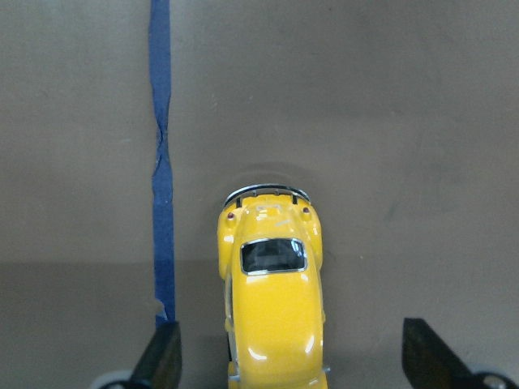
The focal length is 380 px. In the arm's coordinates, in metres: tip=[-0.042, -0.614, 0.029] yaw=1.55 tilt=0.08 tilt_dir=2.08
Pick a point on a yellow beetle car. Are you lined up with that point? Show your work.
Yellow beetle car: pixel (274, 308)
Where the gripper would land: (288, 330)
Gap right in the image: about -0.007 m
Gap up in the image: about 0.013 m
Image right, in the arm's axes = (cos(yaw), sin(yaw)) = (cos(1.55), sin(1.55)) = (0.021, 1.000)
Image up, in the arm's axes = (-sin(yaw), cos(yaw)) = (-1.000, 0.021)
Move = gap right * image right + gap up * image up = -0.007 * (0.021, 1.000) + 0.013 * (-1.000, 0.021) = (-0.013, -0.007) m
Target = tip + move = (-0.042, -0.614) + (-0.013, -0.007) = (-0.055, -0.621) m
Distance to move = sqrt((-0.013)^2 + (-0.007)^2) = 0.015 m
Lined up (within 0.02 m)? 0.015 < 0.02, so yes
